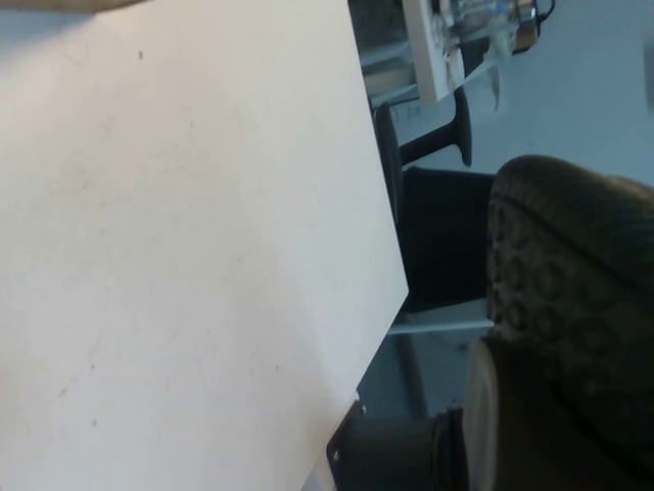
If I'm looking through this camera, how far away is the point at (372, 459)? [millimeters] Digits only.
=> 512
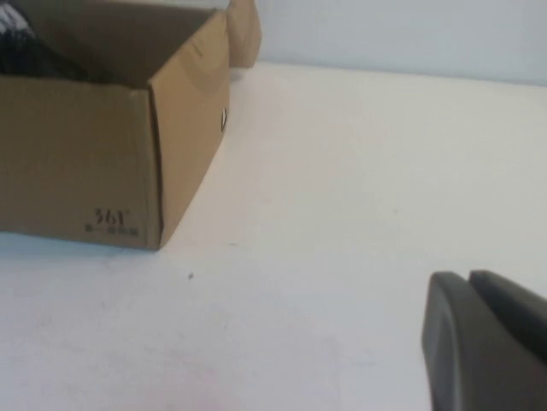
If I'm looking through this camera, how far away is the point at (407, 282)? [millimeters] Digits only.
=> 336
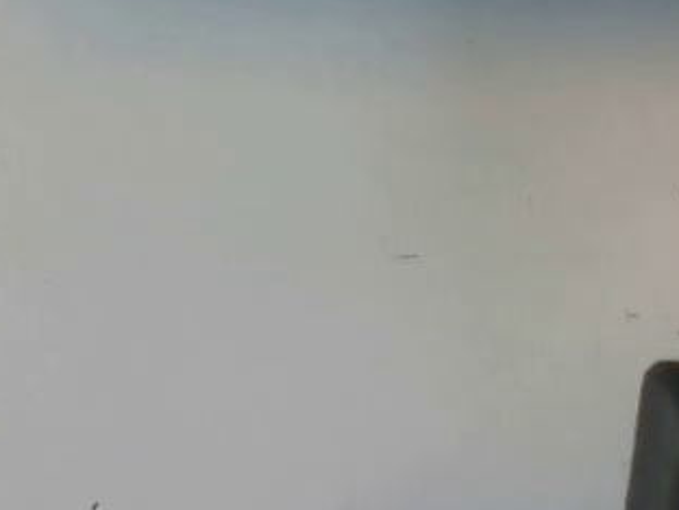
If I'm looking through this camera, how far away is the point at (351, 243)? [millimeters] Digits only.
=> 381
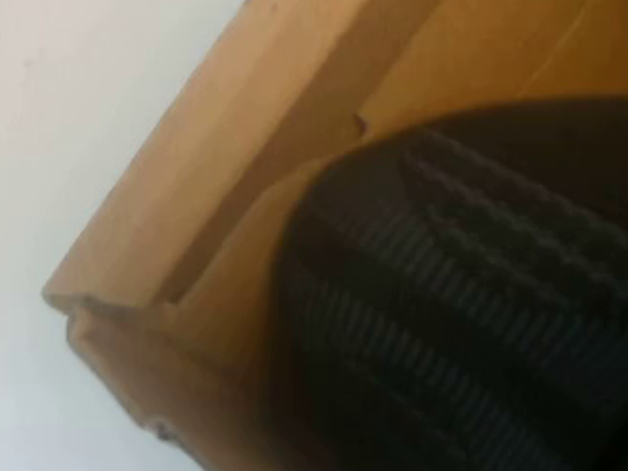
If I'm looking through this camera, how far away is the point at (598, 82)? [millimeters] Digits only.
=> 273
